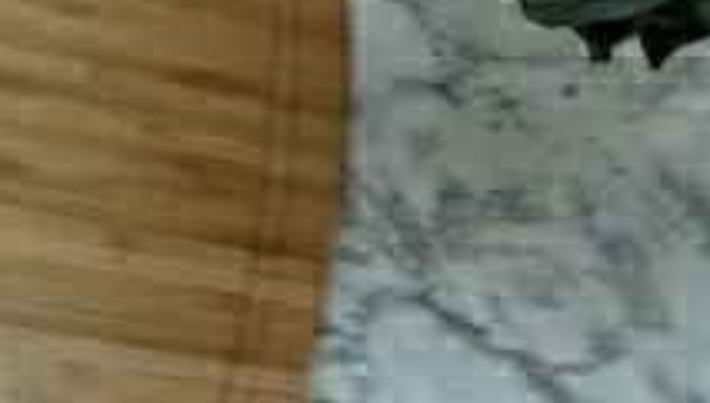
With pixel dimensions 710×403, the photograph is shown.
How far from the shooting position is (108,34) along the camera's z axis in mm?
350

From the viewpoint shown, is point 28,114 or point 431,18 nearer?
point 28,114

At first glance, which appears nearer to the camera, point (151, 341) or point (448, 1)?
point (151, 341)

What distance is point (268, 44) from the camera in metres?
0.360

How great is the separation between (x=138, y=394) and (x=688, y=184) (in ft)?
0.733

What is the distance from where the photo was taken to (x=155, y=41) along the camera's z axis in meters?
0.353

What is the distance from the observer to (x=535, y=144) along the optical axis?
1.285 feet

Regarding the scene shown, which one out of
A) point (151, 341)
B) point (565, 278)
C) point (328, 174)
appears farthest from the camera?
point (565, 278)

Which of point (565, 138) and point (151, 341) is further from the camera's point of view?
point (565, 138)

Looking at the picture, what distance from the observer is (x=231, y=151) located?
0.349 meters

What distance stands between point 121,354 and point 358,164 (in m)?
0.107

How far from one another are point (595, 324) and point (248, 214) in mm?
136

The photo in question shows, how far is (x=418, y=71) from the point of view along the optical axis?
15.33 inches

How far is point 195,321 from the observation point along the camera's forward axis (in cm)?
33.3

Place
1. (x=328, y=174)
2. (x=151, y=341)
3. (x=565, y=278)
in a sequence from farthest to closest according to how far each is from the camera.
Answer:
(x=565, y=278) → (x=328, y=174) → (x=151, y=341)

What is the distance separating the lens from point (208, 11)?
359 millimetres

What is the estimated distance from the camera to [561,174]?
1.281 feet

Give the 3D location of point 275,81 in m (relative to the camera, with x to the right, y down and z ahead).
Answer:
(-0.027, -0.041, 0.358)

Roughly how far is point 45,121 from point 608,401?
0.218 m

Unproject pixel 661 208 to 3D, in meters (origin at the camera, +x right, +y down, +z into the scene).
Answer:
(0.120, 0.002, 0.395)

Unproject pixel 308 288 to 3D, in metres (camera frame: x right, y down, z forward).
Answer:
(-0.015, 0.029, 0.342)

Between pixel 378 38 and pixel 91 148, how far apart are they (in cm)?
11.4

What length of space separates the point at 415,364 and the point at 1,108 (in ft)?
0.523
